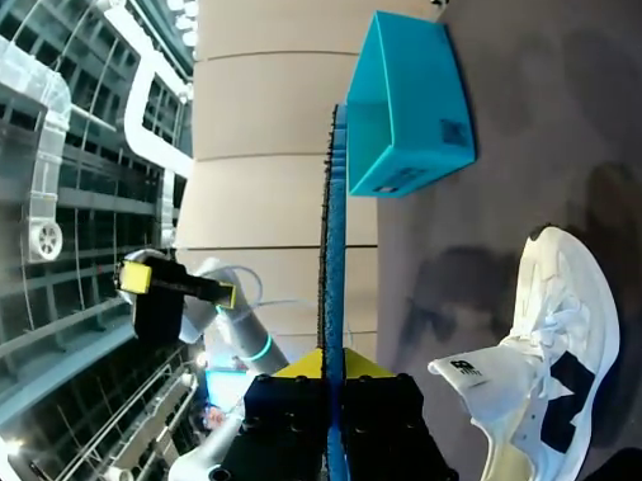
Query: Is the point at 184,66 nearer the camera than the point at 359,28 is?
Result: No.
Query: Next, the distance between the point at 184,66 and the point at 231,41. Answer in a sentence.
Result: The point at 231,41 lies at a distance from the point at 184,66 of about 17.5 feet.
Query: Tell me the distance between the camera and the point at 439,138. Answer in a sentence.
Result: The camera is separated from the point at 439,138 by 1.1 feet.
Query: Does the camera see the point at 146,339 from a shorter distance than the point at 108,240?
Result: Yes.
